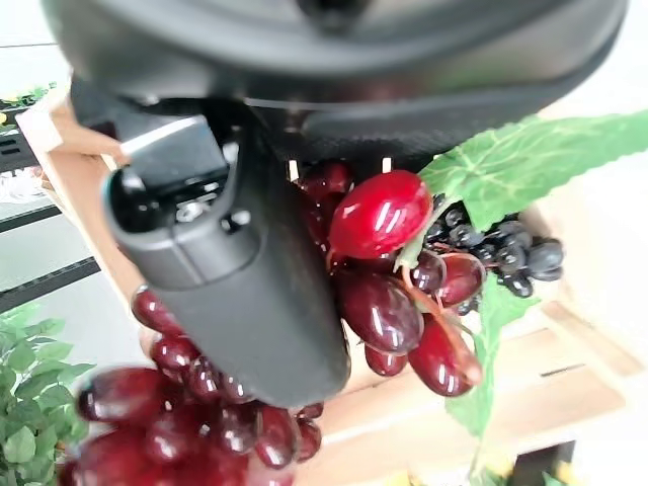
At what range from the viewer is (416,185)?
0.277 ft

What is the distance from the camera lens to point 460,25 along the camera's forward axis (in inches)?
1.58

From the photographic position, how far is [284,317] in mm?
67

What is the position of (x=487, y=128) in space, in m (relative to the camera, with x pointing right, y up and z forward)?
(0.033, 0.024, 0.060)

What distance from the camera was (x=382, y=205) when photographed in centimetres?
8.4

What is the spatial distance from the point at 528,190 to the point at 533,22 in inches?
3.80

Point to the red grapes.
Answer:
[390,274]

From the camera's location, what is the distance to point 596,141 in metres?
0.11

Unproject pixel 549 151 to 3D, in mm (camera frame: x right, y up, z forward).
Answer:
(88, 39, 119)

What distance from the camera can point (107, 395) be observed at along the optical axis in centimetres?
9.7

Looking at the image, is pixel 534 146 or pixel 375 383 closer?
pixel 534 146

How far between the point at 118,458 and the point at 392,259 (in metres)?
0.10

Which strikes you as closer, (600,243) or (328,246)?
(328,246)

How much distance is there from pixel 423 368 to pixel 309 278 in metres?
0.06

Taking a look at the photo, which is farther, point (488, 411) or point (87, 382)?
point (488, 411)

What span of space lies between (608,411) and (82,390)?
32.5cm

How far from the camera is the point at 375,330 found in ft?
0.28

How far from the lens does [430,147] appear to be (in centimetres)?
7.4
